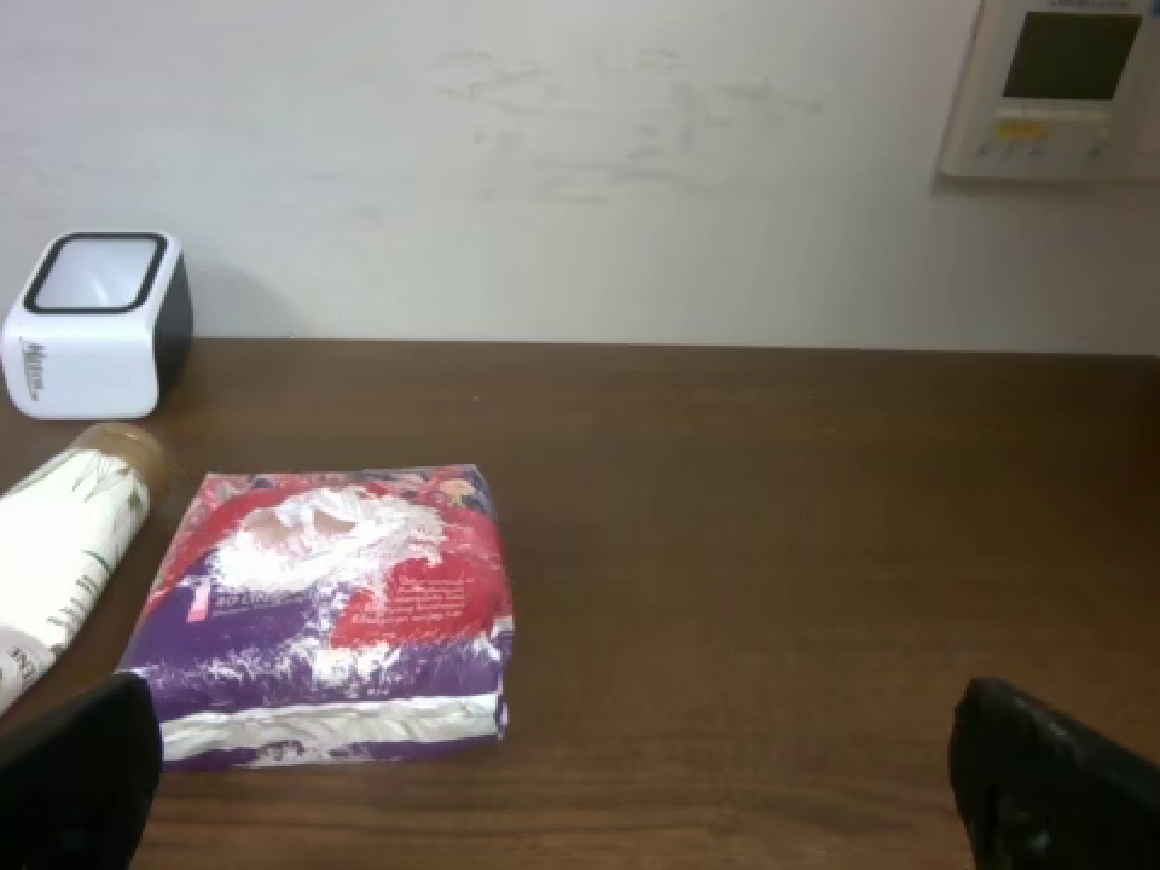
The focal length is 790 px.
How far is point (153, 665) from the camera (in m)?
0.255
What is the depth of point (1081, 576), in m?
0.400
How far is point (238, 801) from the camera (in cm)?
27.0
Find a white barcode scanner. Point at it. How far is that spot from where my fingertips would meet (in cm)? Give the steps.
Where the fingertips would meet: pixel (542, 720), depth ≈ 9.5 cm
White barcode scanner: pixel (97, 327), depth ≈ 47.3 cm
Ahead = object depth - fingertip depth = 47.3 - 9.5 = 37.8 cm
Right of the fingertips ≈ -27.1 cm
Down from the fingertips ≈ -9.8 cm
Total distance = √(ahead² + right² + down²) = √(37.8² + (-27.1)² + (-9.8)²) = 47.5 cm
